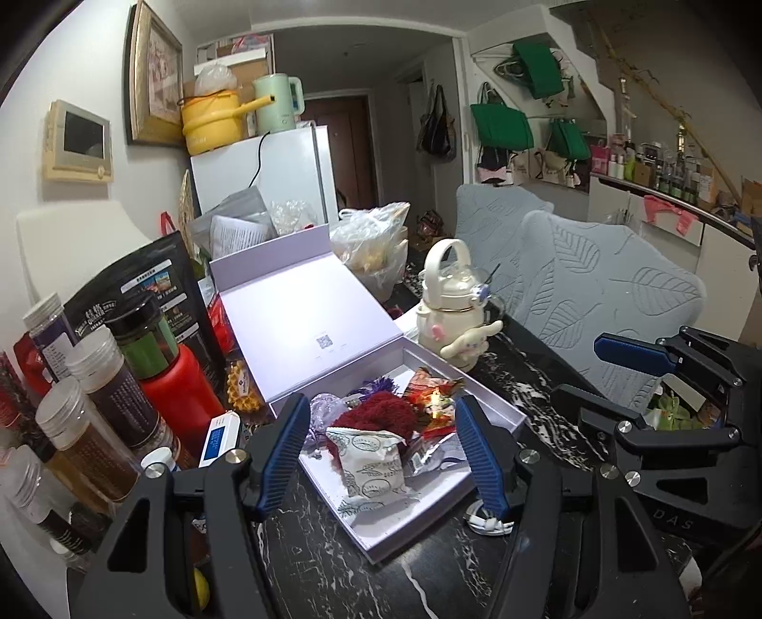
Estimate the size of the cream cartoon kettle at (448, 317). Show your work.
True size ≈ 13.0 cm
Opposite edges: (429, 349), (478, 269)
Size in pixels = √((478 − 429)² + (349 − 269)²) = 94 px
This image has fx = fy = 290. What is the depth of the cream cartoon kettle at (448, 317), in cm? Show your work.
Distance = focal length × true size ÷ size in pixels = 290 × 13.0 ÷ 94 = 40.1 cm
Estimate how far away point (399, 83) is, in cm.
240.8
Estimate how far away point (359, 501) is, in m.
0.235
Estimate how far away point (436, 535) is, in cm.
23.6
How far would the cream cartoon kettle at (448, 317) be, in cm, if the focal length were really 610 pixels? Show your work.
Distance = focal length × true size ÷ size in pixels = 610 × 13.0 ÷ 94 = 84.4 cm
